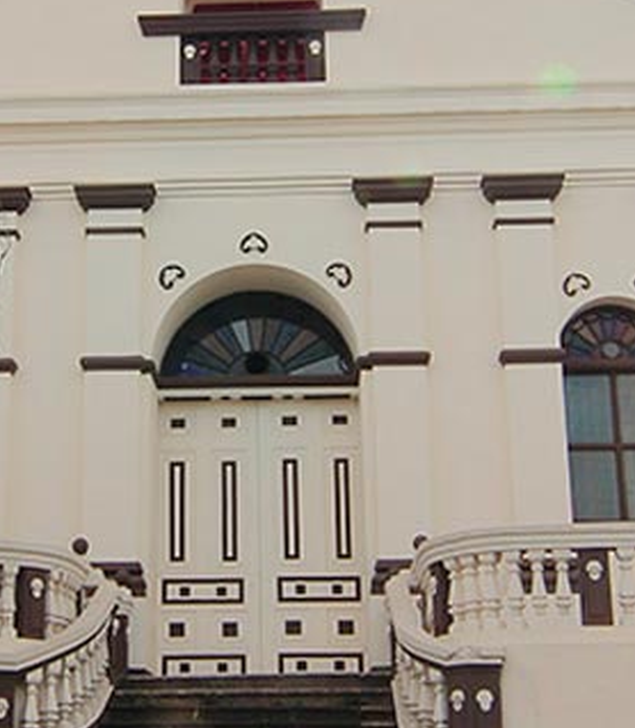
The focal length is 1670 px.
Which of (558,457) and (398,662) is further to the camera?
(558,457)

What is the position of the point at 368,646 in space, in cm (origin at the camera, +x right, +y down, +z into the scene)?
(43, 238, 1406)

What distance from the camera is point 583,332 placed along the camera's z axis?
15136 millimetres

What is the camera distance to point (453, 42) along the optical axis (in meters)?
15.9

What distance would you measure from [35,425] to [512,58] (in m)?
5.63

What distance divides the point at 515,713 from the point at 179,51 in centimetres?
765

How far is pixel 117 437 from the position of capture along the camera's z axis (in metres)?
14.4

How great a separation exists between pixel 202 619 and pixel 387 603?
1.93m

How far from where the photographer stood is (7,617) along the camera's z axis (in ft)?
37.2

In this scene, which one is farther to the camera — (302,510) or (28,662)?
(302,510)

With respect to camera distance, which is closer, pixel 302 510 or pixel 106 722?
pixel 106 722

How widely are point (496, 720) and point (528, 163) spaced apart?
6160mm

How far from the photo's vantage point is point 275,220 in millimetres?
15273

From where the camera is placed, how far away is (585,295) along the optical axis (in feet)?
49.3

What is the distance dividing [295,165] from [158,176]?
1264 millimetres

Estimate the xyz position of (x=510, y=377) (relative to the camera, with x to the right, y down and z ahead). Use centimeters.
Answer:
(167, 12, 1465)

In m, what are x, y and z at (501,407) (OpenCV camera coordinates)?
(1.59, 0.38, 14.61)

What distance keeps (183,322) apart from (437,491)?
2922mm

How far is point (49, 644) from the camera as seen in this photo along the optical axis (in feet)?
37.1

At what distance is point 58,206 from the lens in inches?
602

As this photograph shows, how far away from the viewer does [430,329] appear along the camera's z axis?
1486 centimetres
